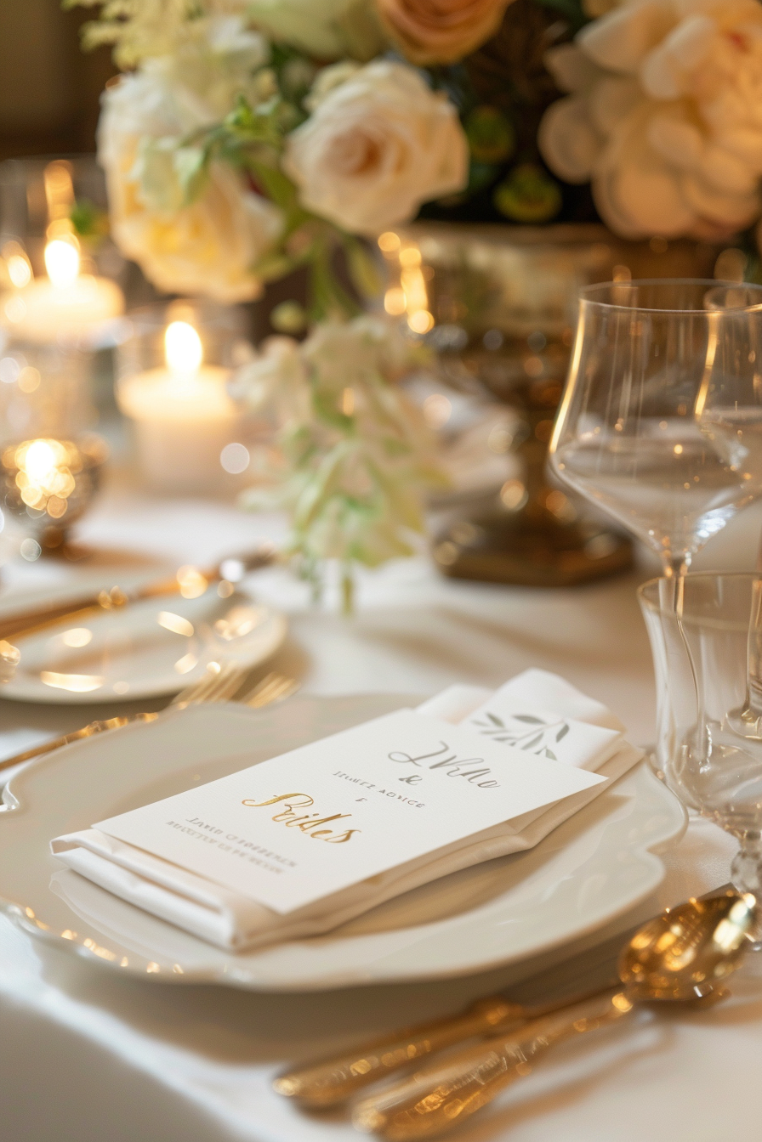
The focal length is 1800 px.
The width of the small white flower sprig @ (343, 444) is 8.1 cm.
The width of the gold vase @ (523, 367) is 18.6 cm.
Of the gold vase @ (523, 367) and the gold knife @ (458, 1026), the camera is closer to the gold knife.
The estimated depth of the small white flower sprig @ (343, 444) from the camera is 88.2 cm.
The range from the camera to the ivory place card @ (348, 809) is 61.6 cm.
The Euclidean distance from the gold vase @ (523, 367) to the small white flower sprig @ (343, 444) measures 11.8 cm.
